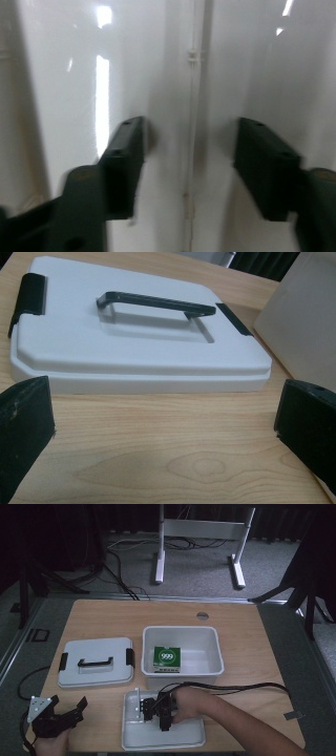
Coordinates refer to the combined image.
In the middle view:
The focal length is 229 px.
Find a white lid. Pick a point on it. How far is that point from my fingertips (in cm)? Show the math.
Where the fingertips would meet: at (162, 393), depth ≈ 11.4 cm
White lid: at (130, 340), depth ≈ 18.7 cm
Forward = object depth − fingertip depth = 18.7 − 11.4 = 7.3 cm
Right of the fingertips ≈ -2.0 cm
Down from the fingertips ≈ -3.8 cm
Distance = √(forward² + right² + down²) = √(7.3² + (-2.0)² + (-3.8)²) = 8.5 cm
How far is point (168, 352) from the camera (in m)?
0.190
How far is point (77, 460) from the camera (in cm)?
13.6
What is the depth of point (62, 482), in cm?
12.5
